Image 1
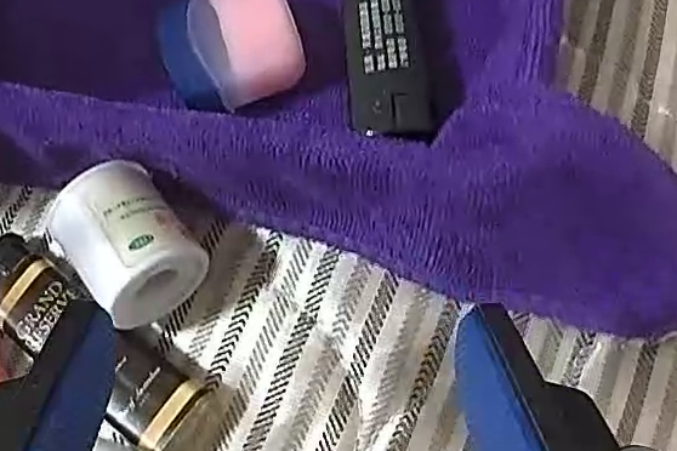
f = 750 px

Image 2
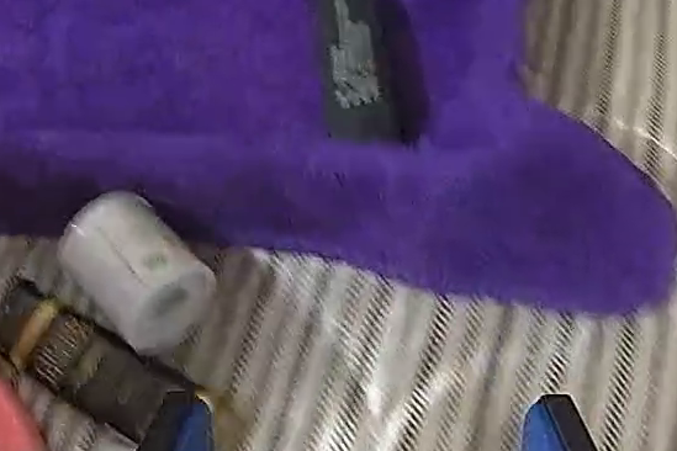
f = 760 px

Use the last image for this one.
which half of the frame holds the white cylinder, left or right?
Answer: Left.
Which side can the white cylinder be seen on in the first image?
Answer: Left.
